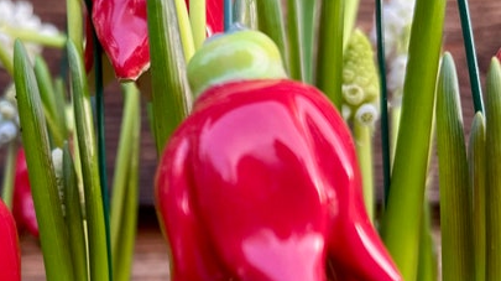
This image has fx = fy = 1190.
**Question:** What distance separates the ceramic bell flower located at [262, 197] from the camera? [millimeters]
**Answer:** around 178 mm

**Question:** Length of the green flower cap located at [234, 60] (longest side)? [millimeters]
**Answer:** around 15 mm

